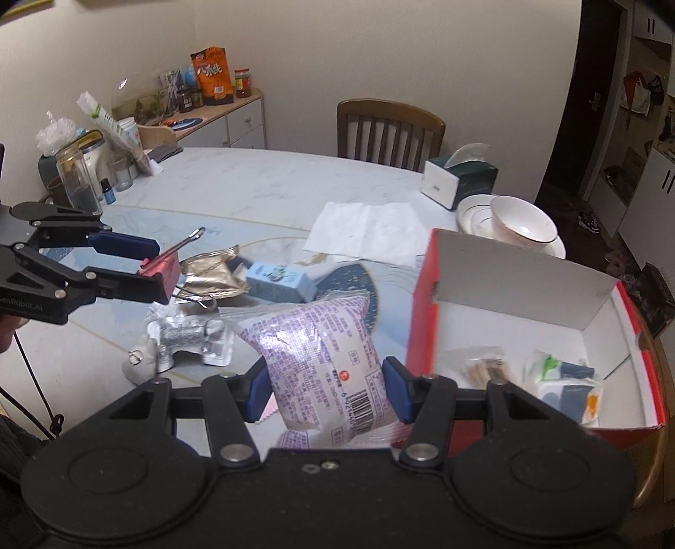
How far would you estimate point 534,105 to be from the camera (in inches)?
35.76

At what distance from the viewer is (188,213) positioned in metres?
0.542

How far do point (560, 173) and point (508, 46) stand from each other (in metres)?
2.156

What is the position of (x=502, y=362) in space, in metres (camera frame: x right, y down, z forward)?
(0.190, 0.081, 0.307)

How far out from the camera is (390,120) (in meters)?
1.150

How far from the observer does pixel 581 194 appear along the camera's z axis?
2.266 meters

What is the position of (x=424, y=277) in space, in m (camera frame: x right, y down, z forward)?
(0.102, -0.012, 0.335)

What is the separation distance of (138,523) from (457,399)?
8.9 centimetres

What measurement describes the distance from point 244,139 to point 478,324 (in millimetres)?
1190

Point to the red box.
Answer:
[422, 312]

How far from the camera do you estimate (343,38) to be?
95.9 cm

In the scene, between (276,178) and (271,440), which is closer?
(271,440)

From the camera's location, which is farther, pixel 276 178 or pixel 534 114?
pixel 534 114

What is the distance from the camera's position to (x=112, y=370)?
311 millimetres

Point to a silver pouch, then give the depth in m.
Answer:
(192,338), 0.332 m

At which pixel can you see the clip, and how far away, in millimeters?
(160, 272), 184 millimeters

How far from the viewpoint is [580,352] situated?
1.104 ft

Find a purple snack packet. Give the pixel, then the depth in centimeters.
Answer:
(320, 359), 13.1 centimeters

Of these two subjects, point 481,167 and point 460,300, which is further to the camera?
point 481,167

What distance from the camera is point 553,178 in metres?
2.345

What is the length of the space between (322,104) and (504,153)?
2.660 feet

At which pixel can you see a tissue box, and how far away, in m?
[458,181], 0.513 m

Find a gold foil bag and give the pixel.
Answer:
(211, 272)
